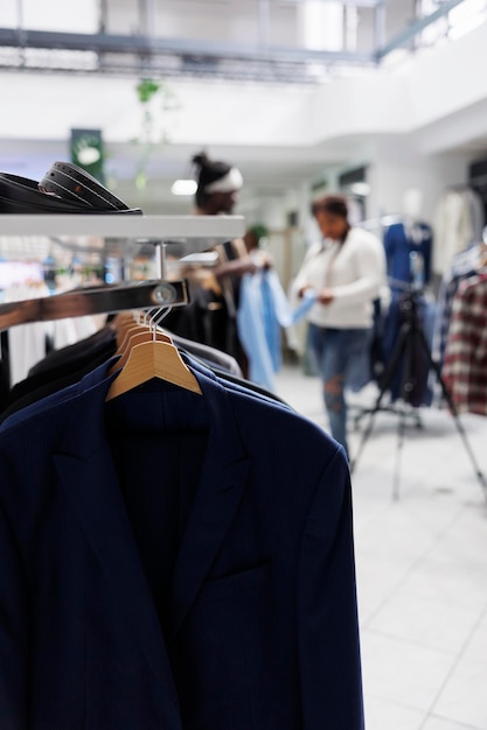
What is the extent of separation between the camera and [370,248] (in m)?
3.89

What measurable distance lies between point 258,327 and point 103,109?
15.6ft

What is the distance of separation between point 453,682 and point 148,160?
23.7ft

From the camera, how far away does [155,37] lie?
7.05 m

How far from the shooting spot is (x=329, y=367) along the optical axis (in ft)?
12.8

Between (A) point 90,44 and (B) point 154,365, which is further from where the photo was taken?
(A) point 90,44

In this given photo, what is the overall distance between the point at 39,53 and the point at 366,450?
17.8 feet

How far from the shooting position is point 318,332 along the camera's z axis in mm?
4086

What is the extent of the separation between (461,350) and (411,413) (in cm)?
203

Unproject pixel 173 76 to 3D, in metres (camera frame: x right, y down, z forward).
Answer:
(-0.76, -3.13, 7.11)

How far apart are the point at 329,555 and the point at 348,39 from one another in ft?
26.5

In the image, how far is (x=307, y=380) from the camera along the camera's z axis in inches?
323

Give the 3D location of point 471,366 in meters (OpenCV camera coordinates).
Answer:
(1.19, 0.01, 3.42)

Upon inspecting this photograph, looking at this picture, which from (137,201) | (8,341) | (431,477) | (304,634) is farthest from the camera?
(137,201)

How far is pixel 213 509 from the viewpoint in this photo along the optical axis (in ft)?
3.29

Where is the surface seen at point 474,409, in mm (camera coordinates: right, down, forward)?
(1202, 234, 3412)

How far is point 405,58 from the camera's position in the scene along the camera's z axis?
23.7 ft

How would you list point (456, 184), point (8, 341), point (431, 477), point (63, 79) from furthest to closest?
point (456, 184)
point (63, 79)
point (431, 477)
point (8, 341)

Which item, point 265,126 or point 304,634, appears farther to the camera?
point 265,126

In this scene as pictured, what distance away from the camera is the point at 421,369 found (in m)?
4.87

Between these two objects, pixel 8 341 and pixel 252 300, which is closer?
pixel 8 341

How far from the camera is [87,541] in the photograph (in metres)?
1.00

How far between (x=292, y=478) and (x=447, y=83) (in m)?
6.17
